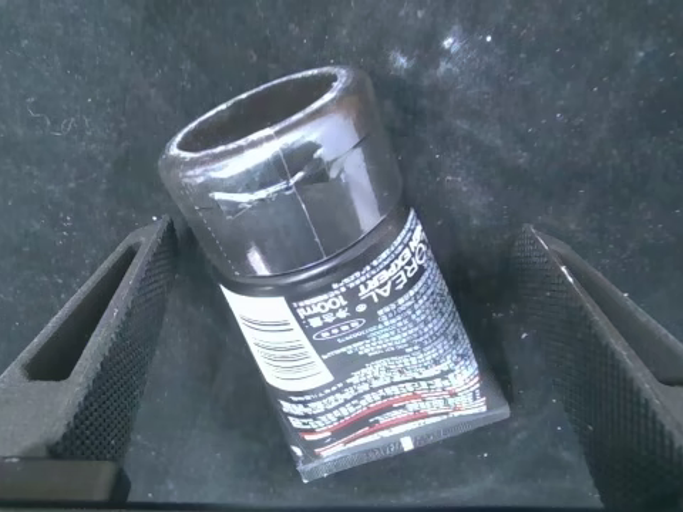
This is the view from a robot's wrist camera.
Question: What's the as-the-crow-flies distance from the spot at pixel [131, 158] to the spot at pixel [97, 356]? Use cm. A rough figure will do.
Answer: 6

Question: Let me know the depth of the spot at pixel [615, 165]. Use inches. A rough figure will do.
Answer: 5

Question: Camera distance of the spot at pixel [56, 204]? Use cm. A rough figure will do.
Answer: 12

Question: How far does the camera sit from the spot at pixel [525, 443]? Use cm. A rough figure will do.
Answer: 16

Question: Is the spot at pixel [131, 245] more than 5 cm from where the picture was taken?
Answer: Yes.

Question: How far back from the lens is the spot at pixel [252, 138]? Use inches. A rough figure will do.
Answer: 3

